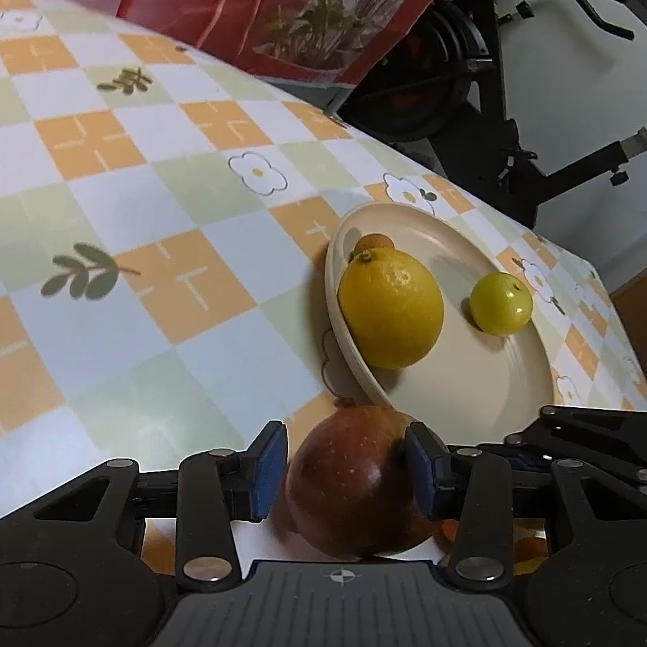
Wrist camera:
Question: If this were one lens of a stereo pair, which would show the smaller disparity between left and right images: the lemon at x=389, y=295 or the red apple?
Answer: the lemon

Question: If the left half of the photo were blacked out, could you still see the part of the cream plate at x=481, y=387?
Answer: yes

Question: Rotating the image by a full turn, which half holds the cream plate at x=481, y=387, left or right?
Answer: right

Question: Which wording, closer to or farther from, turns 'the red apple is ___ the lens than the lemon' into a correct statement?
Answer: closer to

